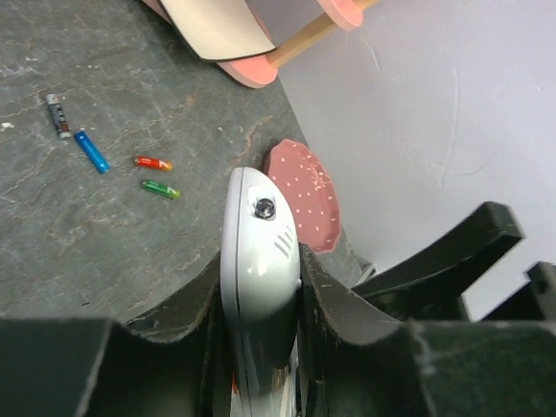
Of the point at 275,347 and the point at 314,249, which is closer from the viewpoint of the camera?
the point at 275,347

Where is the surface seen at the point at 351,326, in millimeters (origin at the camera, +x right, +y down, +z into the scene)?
(14, 23, 73)

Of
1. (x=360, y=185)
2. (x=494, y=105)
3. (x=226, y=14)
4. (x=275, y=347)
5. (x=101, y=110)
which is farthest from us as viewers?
(x=360, y=185)

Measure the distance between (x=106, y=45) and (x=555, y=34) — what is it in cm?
60.3

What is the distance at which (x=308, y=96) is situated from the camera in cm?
73.4

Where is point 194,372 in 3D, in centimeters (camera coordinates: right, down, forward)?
(-1.5, 2.9, 6.5)

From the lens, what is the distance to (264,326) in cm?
10.3

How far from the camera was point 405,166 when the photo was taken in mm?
685

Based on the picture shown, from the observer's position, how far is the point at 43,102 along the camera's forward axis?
1.101ft

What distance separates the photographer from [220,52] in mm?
504

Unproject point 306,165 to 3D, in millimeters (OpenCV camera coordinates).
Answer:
(49, -76, 661)

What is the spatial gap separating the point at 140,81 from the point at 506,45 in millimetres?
532

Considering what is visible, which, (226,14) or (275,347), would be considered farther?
(226,14)

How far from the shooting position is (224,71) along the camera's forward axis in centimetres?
57.8

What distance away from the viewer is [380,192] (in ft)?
2.368

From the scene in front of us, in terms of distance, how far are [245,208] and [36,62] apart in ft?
1.135

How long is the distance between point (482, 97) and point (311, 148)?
311 millimetres

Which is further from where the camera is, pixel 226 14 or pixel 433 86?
pixel 433 86

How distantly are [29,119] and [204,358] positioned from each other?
33.7 cm

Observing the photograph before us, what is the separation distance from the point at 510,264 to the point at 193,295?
0.704m

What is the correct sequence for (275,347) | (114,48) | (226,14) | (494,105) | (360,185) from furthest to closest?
(360,185), (494,105), (226,14), (114,48), (275,347)

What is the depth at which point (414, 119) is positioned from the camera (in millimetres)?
656

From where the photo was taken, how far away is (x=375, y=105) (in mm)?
681
